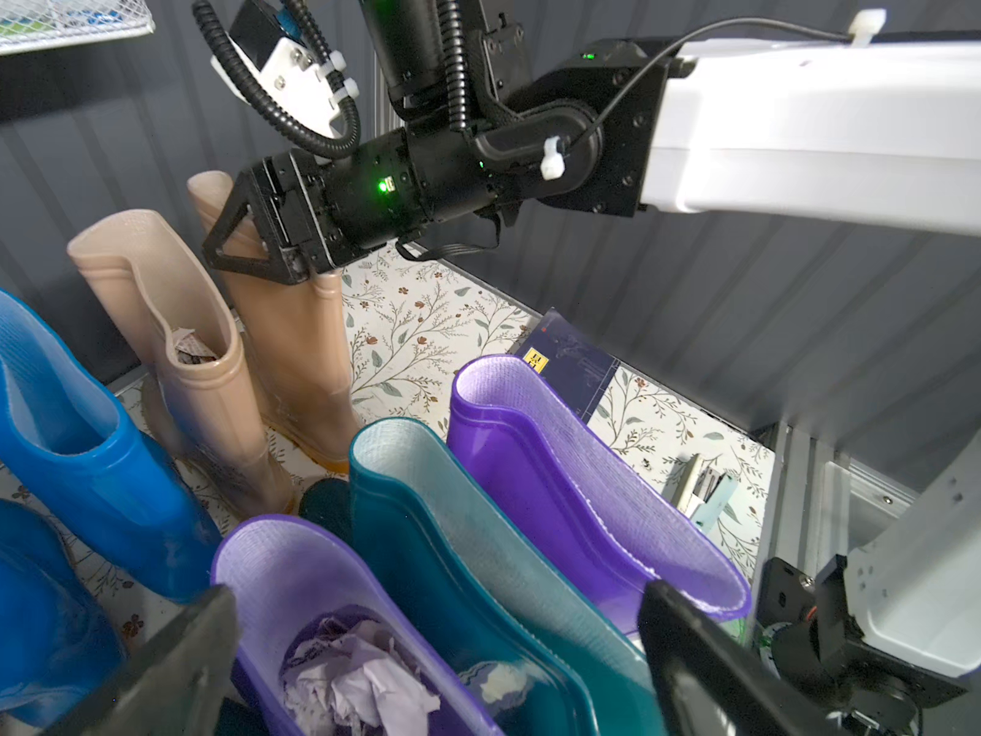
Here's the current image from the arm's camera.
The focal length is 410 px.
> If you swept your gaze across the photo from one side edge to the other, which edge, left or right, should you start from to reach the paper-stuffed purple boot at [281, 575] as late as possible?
Right
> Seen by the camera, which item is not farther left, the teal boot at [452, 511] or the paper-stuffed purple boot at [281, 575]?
The teal boot
